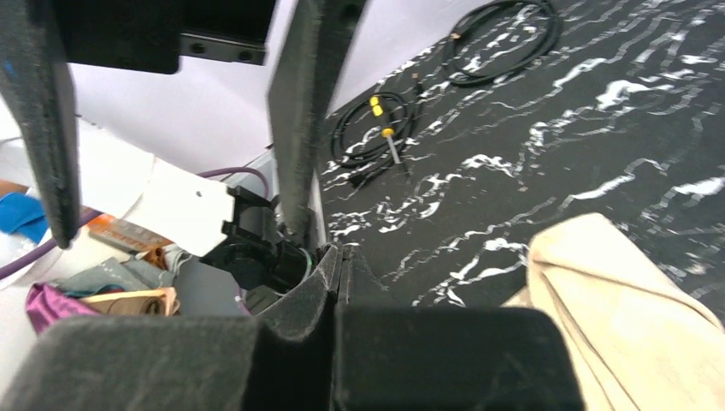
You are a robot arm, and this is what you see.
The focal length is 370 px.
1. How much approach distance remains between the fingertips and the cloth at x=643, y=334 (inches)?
0.4 inches
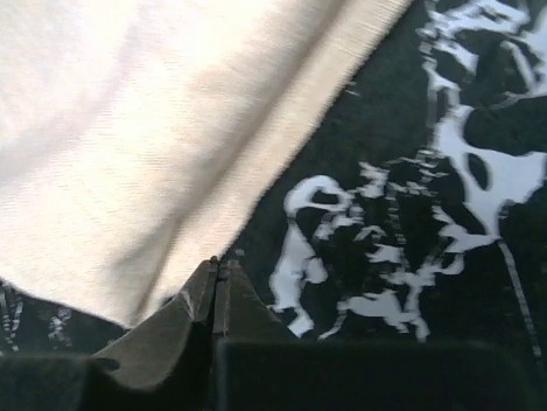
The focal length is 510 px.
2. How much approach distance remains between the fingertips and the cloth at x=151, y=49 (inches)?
1.9 inches
